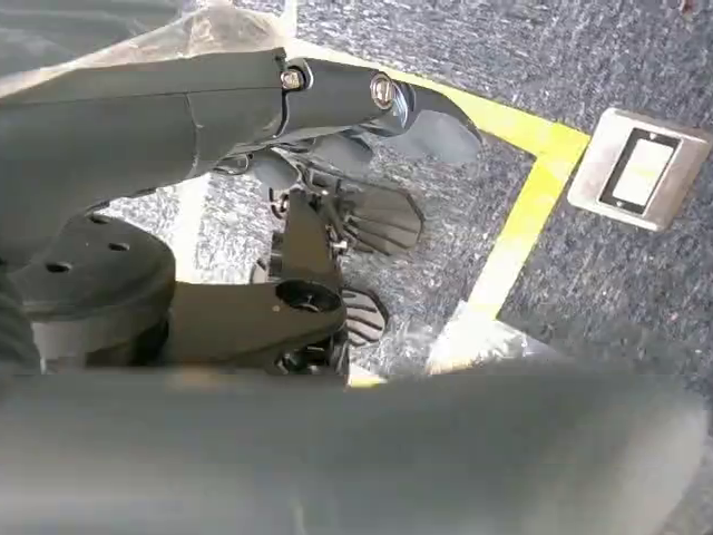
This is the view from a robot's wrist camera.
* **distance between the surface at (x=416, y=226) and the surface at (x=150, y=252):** 18.7 inches.
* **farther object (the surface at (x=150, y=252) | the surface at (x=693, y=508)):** The surface at (x=693, y=508).
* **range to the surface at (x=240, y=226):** 30.9 inches.
